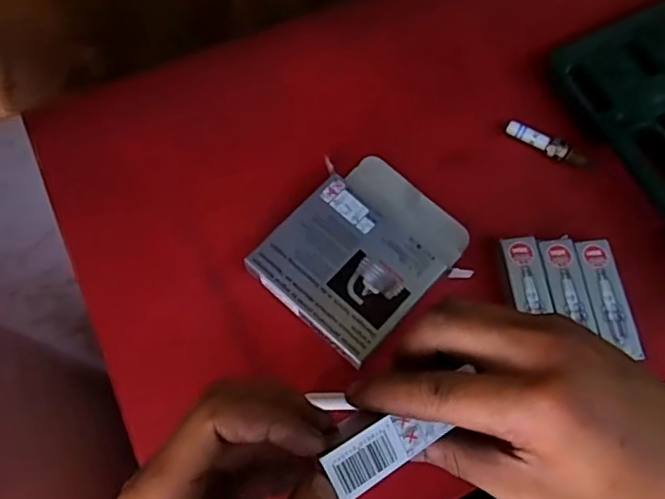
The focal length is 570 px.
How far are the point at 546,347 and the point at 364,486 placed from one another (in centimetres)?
10.0

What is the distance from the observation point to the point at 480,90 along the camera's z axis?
0.441 meters

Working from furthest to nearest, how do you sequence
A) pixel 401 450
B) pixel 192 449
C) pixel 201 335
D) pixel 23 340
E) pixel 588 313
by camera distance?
pixel 23 340
pixel 201 335
pixel 588 313
pixel 401 450
pixel 192 449

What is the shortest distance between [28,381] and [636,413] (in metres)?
0.772

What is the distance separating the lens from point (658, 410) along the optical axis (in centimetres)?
23.3

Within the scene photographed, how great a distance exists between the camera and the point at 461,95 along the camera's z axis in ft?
1.456

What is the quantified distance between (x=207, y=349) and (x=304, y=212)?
0.383ft

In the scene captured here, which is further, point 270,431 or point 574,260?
point 574,260

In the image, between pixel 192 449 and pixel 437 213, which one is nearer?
pixel 192 449

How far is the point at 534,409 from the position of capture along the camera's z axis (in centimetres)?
21.5

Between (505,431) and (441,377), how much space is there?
34 mm

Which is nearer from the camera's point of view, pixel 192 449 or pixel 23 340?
pixel 192 449

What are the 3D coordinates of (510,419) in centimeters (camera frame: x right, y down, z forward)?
(7.1, 6.7, 21.9)

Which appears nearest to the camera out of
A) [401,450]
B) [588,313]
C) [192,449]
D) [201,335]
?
[192,449]

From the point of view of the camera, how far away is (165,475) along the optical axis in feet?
0.734

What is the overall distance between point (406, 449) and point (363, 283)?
0.133 metres

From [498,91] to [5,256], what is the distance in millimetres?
537

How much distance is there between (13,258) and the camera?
646 millimetres

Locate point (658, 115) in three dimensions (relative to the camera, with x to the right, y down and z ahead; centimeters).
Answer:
(24.9, -10.2, 41.8)

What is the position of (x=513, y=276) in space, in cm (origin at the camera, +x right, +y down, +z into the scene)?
(12.2, 1.8, 37.3)

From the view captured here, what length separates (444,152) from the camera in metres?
0.439

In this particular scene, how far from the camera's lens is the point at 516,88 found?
43.7 cm

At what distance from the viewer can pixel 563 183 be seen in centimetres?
41.7
